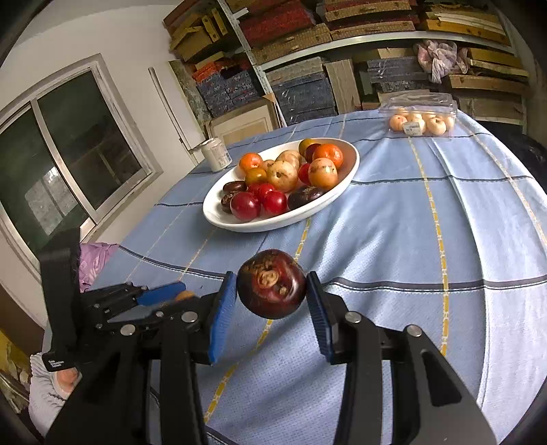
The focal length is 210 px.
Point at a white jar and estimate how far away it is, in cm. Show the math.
Location: (215, 154)
Edge pixels: (205, 160), (226, 148)
Size in the image = sqrt((226 - 205)^2 + (160 - 148)^2) = 24 px
True size: about 6.5 cm
Depth = focal length * true size / size in the image = 210 * 6.5 / 24 = 56.9 cm
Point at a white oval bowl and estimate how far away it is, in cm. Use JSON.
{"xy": [356, 161], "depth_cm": 24.8}
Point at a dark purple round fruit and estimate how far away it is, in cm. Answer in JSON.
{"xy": [271, 283], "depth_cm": 10.6}
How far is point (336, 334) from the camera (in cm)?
6.9
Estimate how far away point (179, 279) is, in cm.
26.7
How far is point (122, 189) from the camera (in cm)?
118.0
